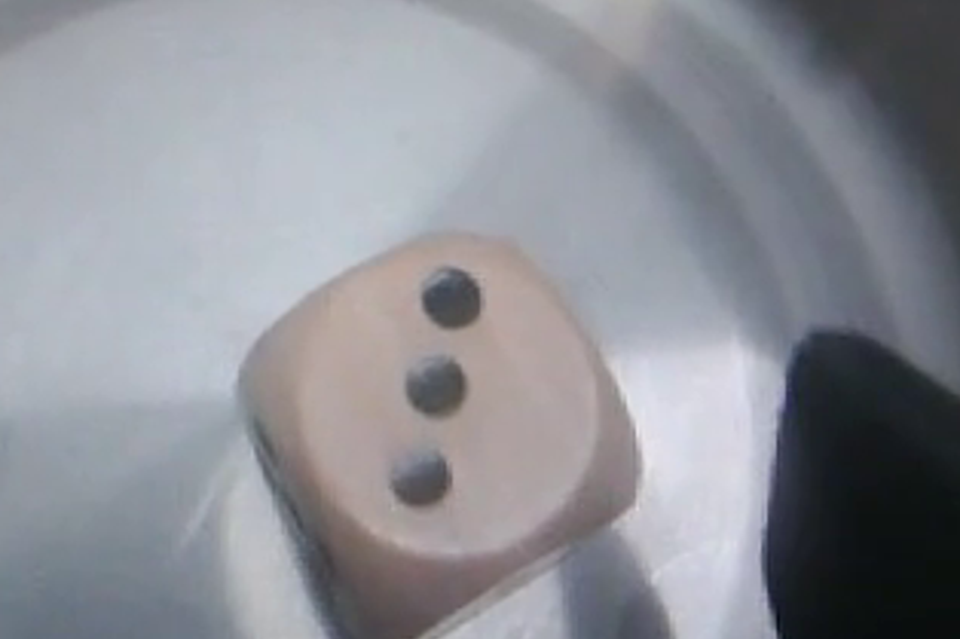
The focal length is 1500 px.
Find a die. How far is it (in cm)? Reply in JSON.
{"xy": [432, 398], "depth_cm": 13.3}
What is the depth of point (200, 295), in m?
0.17
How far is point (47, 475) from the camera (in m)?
0.16
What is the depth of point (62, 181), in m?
0.17
